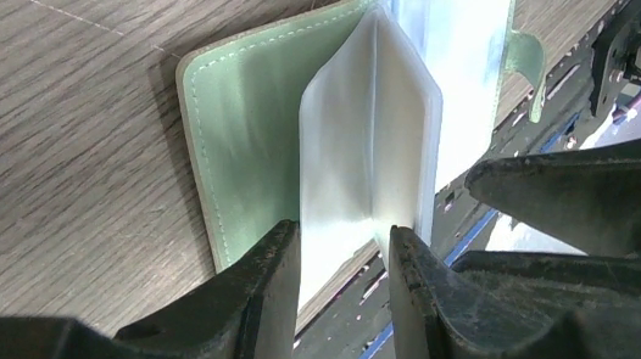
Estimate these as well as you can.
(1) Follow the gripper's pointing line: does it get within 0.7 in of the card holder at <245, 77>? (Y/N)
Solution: N
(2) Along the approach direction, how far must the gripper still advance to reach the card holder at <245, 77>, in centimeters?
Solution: Still 2.4 cm.
